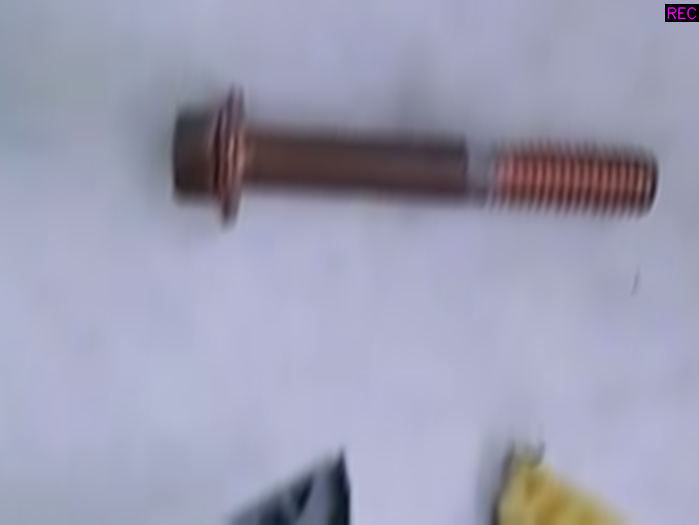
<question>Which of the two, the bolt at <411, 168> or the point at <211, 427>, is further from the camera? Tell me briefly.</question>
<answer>The point at <211, 427> lies farther out.</answer>
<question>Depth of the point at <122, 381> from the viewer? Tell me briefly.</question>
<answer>Maybe 7.7in.</answer>
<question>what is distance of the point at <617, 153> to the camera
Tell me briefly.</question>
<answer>Looks like 6.8in.</answer>
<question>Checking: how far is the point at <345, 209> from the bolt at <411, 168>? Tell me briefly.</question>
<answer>0.6in</answer>
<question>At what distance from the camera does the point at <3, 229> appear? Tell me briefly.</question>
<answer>7.3in.</answer>
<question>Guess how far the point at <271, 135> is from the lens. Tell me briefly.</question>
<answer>Roughly 6.8in.</answer>
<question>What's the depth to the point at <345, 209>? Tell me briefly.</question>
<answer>It's roughly 7.1in from the lens.</answer>
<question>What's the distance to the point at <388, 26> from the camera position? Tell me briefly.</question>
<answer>Roughly 6.6in.</answer>
